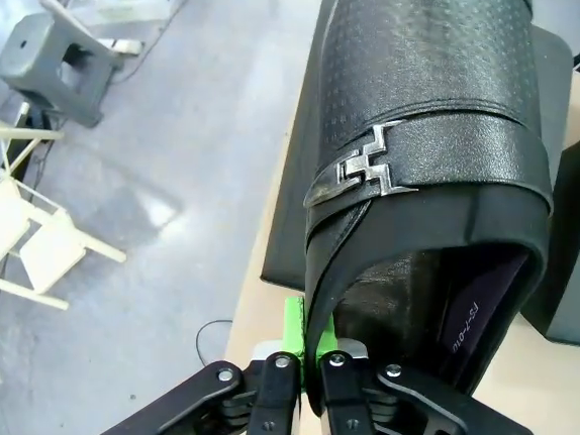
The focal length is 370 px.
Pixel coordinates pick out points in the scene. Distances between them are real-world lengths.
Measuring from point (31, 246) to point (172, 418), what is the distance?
57.42 inches

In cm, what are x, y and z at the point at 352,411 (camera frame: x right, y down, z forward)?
(1.6, 4.9, 8.3)

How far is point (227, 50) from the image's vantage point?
1361mm

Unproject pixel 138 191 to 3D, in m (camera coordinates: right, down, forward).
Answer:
(-0.587, -0.102, 1.336)

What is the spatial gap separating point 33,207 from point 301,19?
1208 millimetres

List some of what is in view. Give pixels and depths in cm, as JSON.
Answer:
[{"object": "shoe", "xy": [428, 156], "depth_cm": 8.7}]

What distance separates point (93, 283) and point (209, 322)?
1.737 ft

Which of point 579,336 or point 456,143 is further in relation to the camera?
point 579,336

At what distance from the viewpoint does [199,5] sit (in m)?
1.410

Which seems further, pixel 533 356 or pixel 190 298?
pixel 190 298

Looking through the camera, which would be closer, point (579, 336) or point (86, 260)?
point (579, 336)

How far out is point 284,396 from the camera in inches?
3.56

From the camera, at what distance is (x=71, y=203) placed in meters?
1.377

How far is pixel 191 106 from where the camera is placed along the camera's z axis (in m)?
1.350

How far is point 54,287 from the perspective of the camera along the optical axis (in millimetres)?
1347

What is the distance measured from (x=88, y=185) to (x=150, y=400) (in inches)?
35.98

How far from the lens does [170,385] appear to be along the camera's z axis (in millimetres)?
1238

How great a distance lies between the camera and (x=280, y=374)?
99 mm
